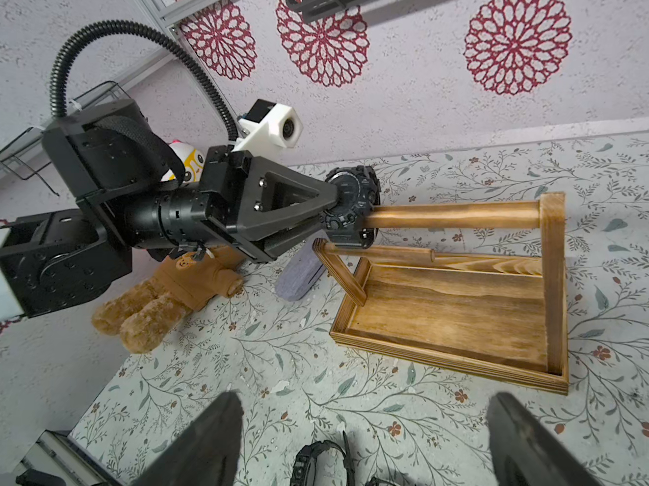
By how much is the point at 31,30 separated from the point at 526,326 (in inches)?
36.85

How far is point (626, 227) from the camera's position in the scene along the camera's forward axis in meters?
0.396

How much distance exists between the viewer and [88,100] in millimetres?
705

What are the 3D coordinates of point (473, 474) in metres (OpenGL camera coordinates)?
(0.154, -0.221, -0.330)

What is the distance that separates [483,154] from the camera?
2.013 feet

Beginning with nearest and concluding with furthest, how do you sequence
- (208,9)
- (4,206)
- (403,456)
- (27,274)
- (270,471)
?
(27,274), (403,456), (270,471), (4,206), (208,9)

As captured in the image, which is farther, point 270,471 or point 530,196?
point 530,196

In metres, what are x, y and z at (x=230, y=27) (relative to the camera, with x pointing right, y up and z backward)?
(-0.207, 0.459, -0.757)

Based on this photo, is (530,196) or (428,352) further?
(530,196)

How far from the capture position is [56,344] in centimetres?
71.1

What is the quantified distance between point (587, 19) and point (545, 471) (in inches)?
24.98

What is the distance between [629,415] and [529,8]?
21.12 inches

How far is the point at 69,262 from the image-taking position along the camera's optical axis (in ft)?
0.940

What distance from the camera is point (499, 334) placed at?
397mm

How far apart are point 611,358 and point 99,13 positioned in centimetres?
102.8

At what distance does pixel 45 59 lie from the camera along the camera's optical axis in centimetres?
66.5

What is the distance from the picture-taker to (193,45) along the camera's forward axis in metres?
0.845

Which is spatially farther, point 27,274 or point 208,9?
point 208,9

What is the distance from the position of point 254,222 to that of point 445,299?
31.3 cm

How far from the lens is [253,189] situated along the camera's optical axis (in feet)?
0.908

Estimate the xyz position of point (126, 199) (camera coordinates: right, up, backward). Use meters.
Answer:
(-0.168, 0.036, -0.306)

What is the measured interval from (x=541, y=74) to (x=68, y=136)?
0.656 metres

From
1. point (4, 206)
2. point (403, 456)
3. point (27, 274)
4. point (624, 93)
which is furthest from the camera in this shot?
point (4, 206)
